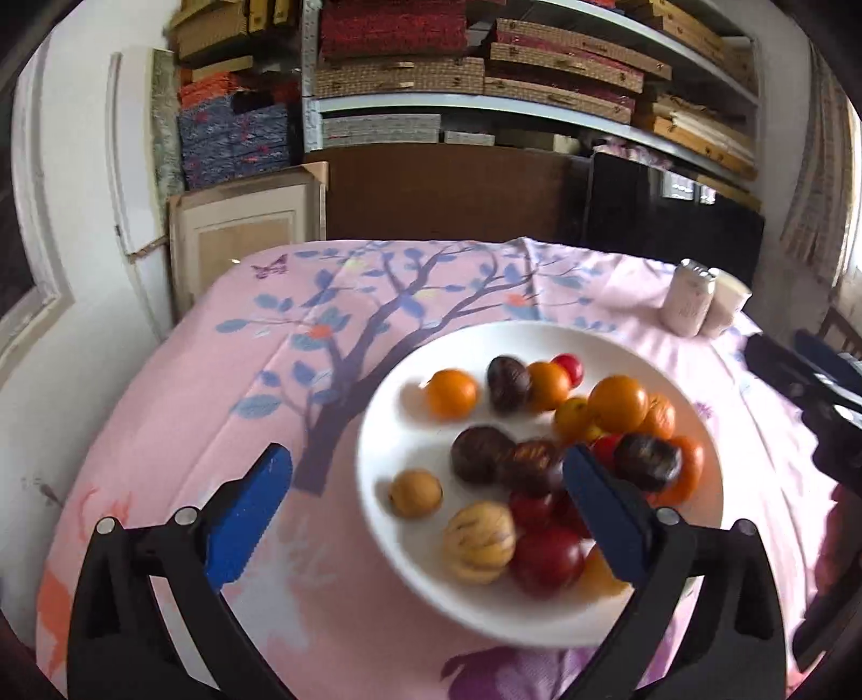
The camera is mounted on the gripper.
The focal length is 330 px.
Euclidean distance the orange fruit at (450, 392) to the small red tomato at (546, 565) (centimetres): 12.7
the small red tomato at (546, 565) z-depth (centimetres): 12.0
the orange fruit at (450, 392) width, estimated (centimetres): 3.6
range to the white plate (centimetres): 21.0
